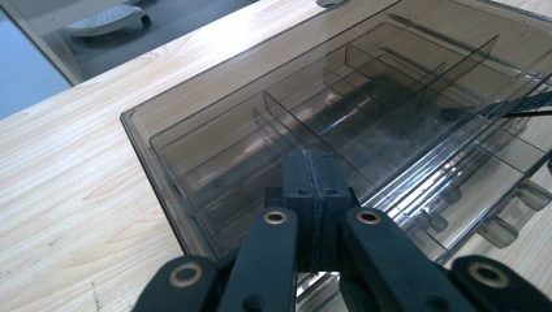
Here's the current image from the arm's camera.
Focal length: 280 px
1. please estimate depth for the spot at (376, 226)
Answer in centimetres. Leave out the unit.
6.8
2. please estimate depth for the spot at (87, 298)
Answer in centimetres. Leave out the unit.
30.7
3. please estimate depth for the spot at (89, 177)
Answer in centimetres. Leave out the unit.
41.9
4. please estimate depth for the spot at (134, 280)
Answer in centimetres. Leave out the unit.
29.0
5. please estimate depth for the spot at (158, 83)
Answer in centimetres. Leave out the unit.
48.0
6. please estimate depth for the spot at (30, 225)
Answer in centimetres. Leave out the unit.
40.6
